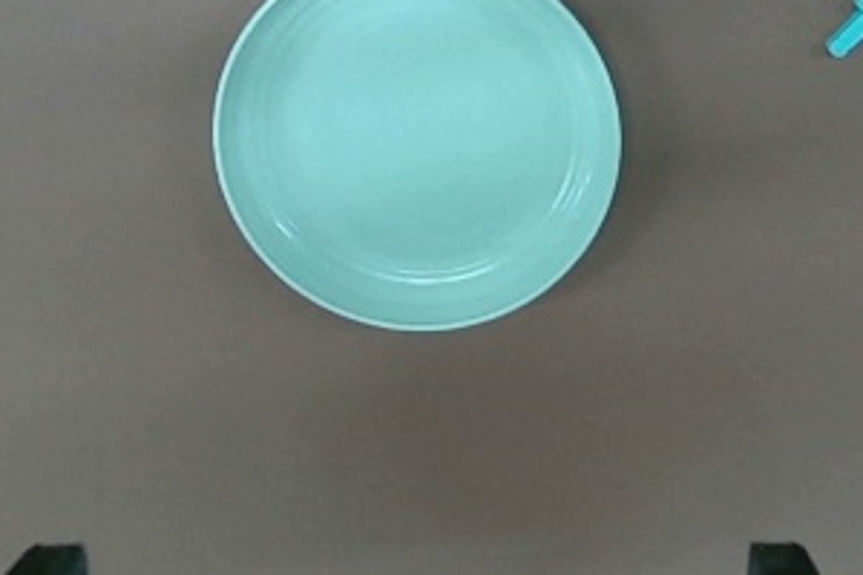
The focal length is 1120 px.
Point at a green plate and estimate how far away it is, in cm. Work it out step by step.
Location: (415, 107)
Opposite edges: (214, 136), (619, 136)
Apparent span = 619 - 214 = 405 px
Physical span ≈ 19.7 cm
Depth = focal length × physical span / apparent span = 1120 × 19.7 / 405 = 54.5 cm
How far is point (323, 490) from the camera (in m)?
0.63
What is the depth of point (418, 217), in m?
0.57
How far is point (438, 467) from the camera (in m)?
0.62
